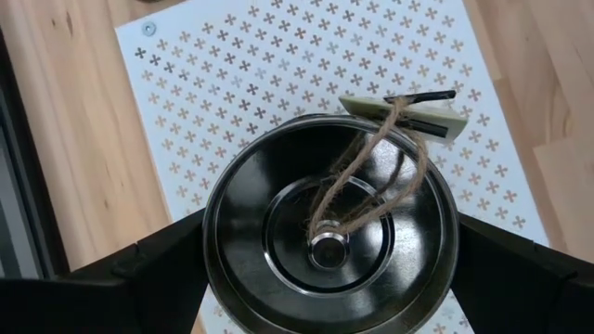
- the shiny round metal tin at (x=329, y=223) fingertip range: 2 centimeters
